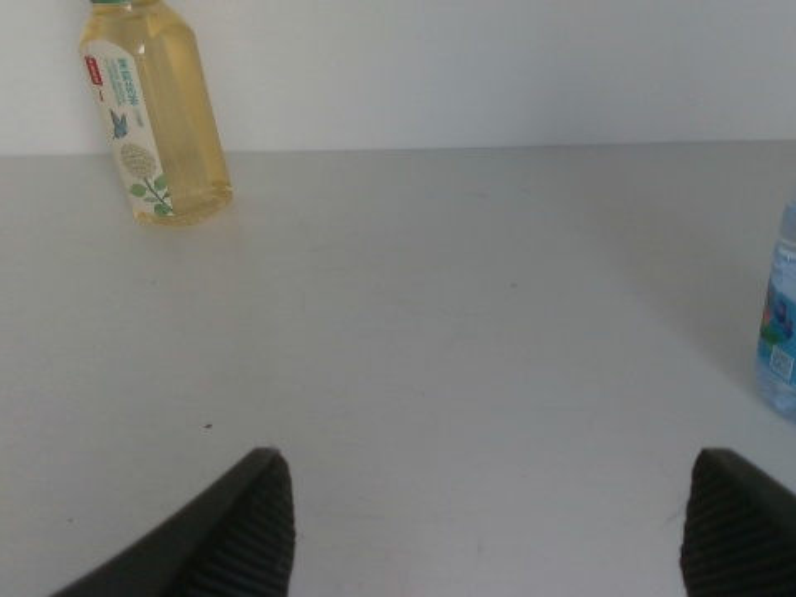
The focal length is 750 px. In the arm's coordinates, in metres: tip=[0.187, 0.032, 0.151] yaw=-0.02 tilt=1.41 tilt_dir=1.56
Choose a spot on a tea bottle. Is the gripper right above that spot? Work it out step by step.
Tea bottle: at (155, 116)
Going straight down, the gripper lands: below the picture
Gap right in the picture ~ -0.206 m
Gap up in the picture ~ 0.396 m
Picture right, in the arm's axes = (cos(yaw), sin(yaw)) = (cos(-0.02), sin(-0.02)) = (1.000, -0.020)
Picture up, in the arm's axes = (-sin(yaw), cos(yaw)) = (0.020, 1.000)
Move = gap right * picture right + gap up * picture up = -0.206 * (1.000, -0.020) + 0.396 * (0.020, 1.000) = (-0.198, 0.400) m
Goal = tip + move = (0.187, 0.032) + (-0.198, 0.400) = (-0.011, 0.432) m
Length of the move = sqrt((-0.198)**2 + 0.400**2) = 0.446 m
Lined up (within 0.02 m)? 0.446 >= 0.02, so no
